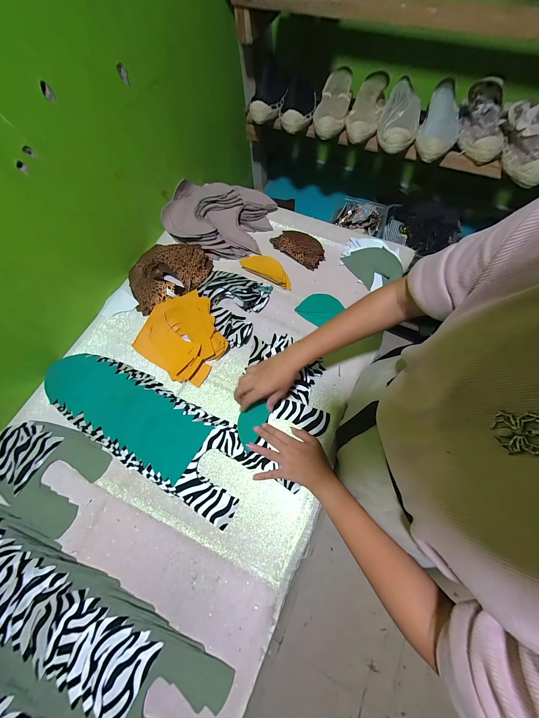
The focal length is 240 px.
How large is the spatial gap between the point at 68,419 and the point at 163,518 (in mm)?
277

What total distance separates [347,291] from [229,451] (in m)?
0.446

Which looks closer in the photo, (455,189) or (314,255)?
(314,255)

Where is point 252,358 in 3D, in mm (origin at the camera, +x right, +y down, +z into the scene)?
(-37, 0, 528)

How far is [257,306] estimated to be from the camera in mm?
560

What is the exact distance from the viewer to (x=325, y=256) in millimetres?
616

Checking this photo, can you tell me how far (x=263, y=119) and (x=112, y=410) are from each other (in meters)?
0.768

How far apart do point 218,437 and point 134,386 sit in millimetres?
205

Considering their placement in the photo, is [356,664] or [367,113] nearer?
[367,113]

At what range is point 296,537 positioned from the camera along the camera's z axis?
1.374 ft

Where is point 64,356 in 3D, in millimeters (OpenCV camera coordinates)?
(-447, -5, 532)

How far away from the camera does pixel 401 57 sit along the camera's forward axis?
71.0cm

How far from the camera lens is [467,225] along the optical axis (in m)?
0.821

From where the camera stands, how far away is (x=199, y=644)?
36.7cm

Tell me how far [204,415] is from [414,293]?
40.8cm

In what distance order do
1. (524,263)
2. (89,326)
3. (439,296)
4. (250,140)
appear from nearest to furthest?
(524,263)
(439,296)
(89,326)
(250,140)

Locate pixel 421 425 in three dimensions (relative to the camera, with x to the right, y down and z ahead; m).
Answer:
(0.141, 0.062, 0.225)

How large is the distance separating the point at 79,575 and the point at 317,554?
92.3 centimetres

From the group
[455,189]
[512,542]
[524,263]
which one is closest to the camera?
[512,542]

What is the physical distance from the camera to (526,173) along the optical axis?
1.601ft

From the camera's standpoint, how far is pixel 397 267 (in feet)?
1.875

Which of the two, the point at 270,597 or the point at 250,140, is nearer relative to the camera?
the point at 270,597

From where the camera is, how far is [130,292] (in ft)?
1.885
